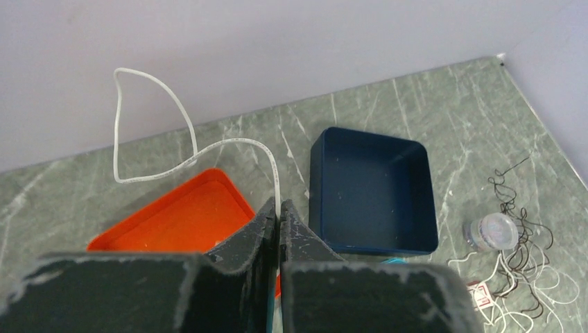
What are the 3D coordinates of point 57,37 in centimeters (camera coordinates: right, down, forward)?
(-20.6, -11.5, 25.9)

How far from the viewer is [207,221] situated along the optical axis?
0.422 meters

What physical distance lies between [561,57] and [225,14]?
2.497ft

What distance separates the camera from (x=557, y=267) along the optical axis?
54.6 cm

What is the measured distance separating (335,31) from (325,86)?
131 millimetres

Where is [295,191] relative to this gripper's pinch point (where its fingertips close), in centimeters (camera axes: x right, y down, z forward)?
(0.9, 1.9, 32.4)

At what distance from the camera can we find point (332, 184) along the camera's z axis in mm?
491

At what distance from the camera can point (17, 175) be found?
0.387 metres

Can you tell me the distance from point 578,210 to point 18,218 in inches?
37.94

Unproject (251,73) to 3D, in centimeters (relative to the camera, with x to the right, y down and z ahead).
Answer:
(-5.8, -13.2, 41.4)

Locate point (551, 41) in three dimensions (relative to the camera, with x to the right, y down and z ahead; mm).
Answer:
(582, -285, 668)

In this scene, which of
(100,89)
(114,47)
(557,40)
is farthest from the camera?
(557,40)

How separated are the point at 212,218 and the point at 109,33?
0.253 m

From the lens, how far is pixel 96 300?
0.031 m

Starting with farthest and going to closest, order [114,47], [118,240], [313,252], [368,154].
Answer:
[368,154] → [118,240] → [114,47] → [313,252]

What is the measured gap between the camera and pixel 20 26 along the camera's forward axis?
23.9 cm

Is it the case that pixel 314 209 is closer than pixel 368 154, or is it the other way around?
pixel 314 209

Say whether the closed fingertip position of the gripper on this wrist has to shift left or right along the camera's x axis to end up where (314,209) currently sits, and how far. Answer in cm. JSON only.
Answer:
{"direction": "right", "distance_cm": 3.7}

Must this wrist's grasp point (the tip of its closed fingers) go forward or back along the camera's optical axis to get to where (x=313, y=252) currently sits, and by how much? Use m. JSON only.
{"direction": "back", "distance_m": 0.067}

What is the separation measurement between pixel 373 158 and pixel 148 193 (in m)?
0.365

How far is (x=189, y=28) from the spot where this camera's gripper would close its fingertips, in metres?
0.246

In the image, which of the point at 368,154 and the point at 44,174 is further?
the point at 368,154

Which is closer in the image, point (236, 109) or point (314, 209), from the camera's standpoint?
point (314, 209)

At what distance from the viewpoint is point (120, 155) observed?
1.404ft

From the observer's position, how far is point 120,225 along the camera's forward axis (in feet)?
1.168

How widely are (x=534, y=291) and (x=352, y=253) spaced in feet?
1.136

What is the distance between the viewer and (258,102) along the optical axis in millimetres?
491
